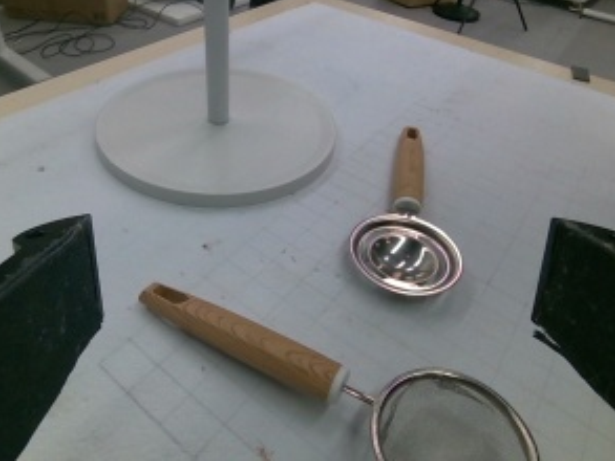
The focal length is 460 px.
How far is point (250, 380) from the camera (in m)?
0.237
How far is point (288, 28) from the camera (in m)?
0.613
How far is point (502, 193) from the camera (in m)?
0.372
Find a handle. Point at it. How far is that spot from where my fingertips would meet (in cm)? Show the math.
Where the fingertips would meet: pixel (310, 238), depth ≈ 11.4 cm
Handle: pixel (250, 342), depth ≈ 22.9 cm
Ahead = object depth − fingertip depth = 22.9 − 11.4 = 11.5 cm
Right of the fingertips ≈ -2.0 cm
Down from the fingertips ≈ 6.0 cm
Total distance = √(ahead² + right² + down²) = √(11.5² + (-2.0)² + 6.0²) = 13.1 cm
